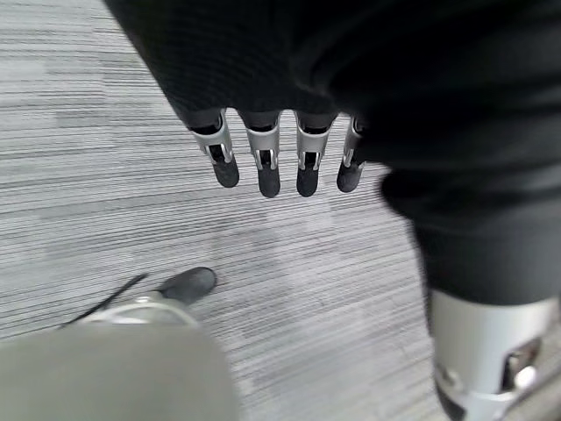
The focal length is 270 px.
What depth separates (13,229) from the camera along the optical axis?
0.506 metres

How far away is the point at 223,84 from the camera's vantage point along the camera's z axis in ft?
0.245

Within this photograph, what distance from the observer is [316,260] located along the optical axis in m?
0.703

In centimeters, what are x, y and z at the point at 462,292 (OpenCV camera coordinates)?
(4.5, 1.7, 7.0)

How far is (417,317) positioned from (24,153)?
1.017m

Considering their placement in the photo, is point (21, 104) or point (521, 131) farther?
point (21, 104)

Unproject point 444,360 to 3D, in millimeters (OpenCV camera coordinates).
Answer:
(47, 40, 83)

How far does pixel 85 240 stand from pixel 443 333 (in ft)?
2.092

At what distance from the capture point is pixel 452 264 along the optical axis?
2.64 inches

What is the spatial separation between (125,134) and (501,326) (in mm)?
689

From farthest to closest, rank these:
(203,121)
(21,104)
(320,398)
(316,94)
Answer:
(320,398)
(21,104)
(203,121)
(316,94)

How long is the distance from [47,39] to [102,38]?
104 mm

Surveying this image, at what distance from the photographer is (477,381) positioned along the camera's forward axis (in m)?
0.078

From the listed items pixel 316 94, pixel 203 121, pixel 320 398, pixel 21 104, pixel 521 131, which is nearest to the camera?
pixel 521 131

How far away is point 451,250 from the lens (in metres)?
0.065

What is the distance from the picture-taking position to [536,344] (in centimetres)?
7.0

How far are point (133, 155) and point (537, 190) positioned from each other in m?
0.668

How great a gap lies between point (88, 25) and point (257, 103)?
768mm

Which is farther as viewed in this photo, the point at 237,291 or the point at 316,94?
the point at 237,291

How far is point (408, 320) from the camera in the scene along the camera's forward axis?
2.603 feet

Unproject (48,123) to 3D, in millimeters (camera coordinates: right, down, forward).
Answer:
(-472, -205, 544)

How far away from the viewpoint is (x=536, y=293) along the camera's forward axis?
6.2 cm

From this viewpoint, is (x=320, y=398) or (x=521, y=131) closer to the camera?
(x=521, y=131)
